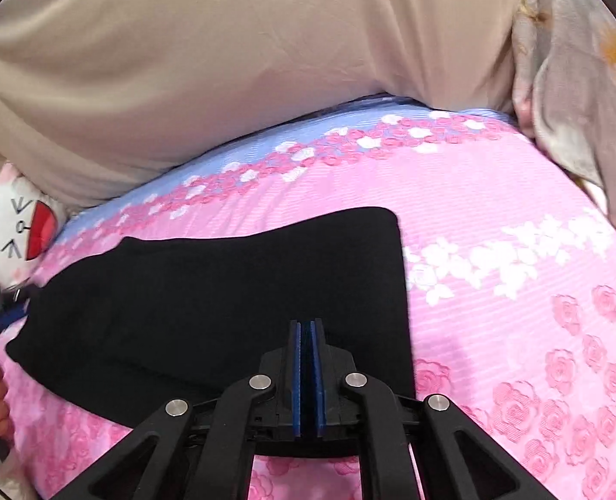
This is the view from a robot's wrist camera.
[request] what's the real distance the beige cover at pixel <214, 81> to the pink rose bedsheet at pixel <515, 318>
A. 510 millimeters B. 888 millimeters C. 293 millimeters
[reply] A
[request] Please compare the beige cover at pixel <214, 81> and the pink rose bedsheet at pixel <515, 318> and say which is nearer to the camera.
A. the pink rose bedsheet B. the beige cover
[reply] A
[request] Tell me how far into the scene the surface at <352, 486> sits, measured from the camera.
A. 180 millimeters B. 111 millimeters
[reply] B
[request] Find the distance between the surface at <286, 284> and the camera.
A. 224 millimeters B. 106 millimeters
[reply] A
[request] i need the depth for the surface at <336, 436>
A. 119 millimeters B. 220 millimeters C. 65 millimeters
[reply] C
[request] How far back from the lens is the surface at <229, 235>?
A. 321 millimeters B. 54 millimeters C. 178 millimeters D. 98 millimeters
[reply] A
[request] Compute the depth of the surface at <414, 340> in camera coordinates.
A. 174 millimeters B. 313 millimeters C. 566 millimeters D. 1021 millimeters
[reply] A
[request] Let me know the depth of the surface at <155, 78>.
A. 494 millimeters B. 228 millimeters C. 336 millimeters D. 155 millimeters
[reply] C
